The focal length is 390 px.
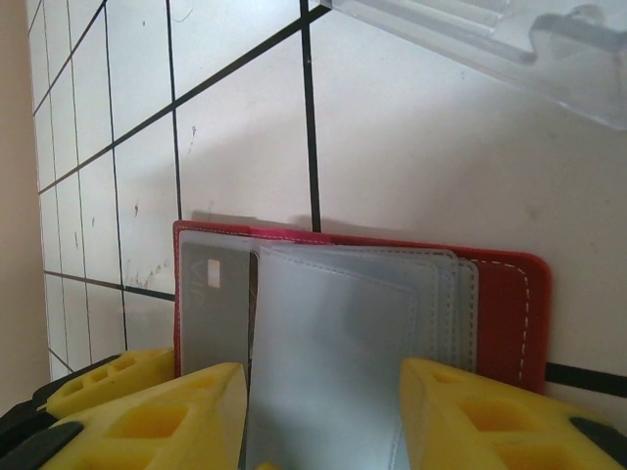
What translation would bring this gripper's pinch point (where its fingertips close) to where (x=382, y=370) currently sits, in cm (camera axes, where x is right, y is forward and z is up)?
(1.6, 0.6, 0.1)

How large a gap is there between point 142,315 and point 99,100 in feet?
0.544

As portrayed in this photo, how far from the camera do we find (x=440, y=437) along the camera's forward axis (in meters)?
0.065

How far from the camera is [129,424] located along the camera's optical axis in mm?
68

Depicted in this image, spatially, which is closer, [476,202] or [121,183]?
[476,202]

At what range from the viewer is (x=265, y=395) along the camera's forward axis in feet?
0.430

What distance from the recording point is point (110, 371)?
0.606 feet

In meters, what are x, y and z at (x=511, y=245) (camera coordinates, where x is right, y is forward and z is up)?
(0.043, 0.082, -0.001)

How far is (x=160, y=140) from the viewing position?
0.210 metres

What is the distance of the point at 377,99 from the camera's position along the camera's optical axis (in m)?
0.106

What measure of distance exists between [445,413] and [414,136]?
0.065m

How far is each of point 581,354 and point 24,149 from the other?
2.057 feet

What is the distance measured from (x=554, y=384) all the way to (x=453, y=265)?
0.031 metres

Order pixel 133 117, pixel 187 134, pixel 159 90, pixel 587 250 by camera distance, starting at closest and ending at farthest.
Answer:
pixel 587 250 → pixel 187 134 → pixel 159 90 → pixel 133 117

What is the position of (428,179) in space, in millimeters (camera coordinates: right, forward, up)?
(29, 96, 15)

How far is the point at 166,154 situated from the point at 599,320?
19.8 centimetres

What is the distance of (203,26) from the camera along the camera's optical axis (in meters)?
0.171

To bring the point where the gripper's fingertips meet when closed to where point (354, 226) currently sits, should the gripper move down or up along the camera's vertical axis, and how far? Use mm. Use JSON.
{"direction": "up", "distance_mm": 38}

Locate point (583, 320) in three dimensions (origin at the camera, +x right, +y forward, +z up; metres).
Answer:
(0.052, 0.074, -0.016)

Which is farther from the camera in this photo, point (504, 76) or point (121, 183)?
point (121, 183)

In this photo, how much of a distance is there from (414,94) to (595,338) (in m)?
0.067

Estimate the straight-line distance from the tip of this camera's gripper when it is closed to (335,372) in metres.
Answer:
0.017

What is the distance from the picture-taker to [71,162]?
0.361 m

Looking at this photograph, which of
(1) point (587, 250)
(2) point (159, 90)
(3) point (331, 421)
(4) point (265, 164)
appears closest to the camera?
(1) point (587, 250)

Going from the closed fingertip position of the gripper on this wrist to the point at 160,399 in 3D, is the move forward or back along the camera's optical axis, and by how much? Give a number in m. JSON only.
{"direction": "back", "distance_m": 0.021}

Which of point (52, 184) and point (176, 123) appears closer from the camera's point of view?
point (176, 123)

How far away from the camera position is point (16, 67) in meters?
0.500
